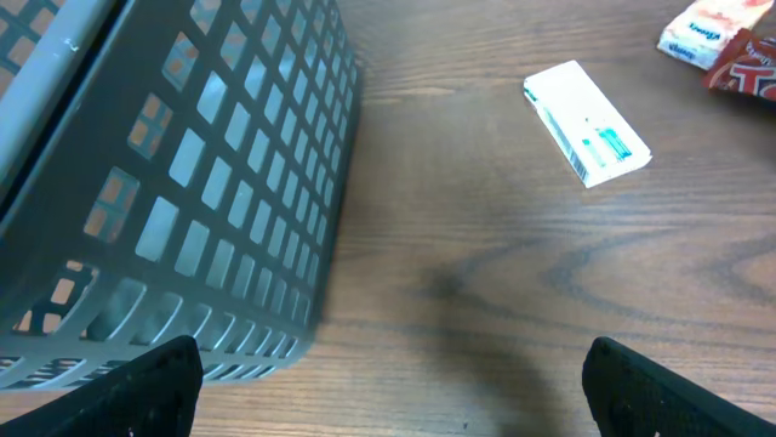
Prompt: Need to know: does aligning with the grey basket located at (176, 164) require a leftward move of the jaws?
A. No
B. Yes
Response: B.

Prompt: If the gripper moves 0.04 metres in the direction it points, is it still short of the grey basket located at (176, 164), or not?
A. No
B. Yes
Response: B.

